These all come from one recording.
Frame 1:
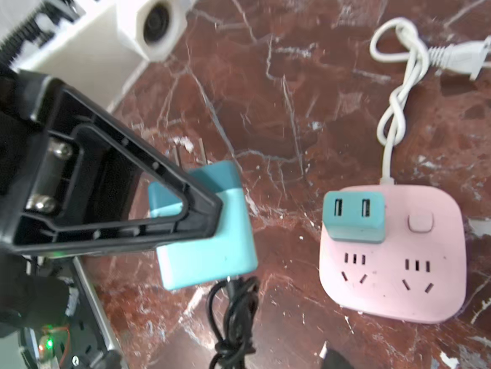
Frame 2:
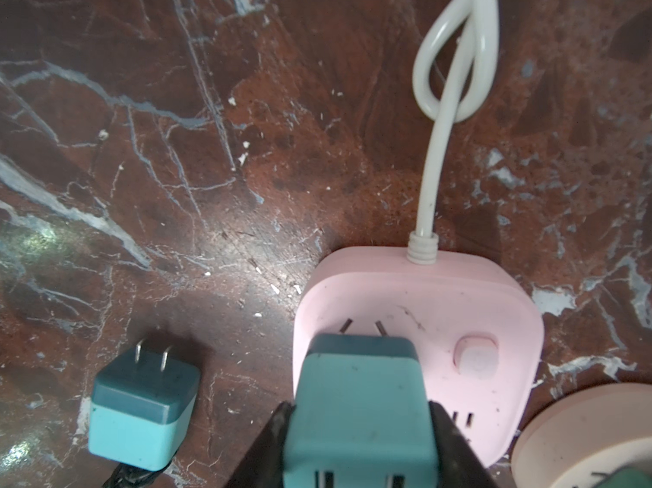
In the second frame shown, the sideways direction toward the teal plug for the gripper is left.
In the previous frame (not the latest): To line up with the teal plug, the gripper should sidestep right.
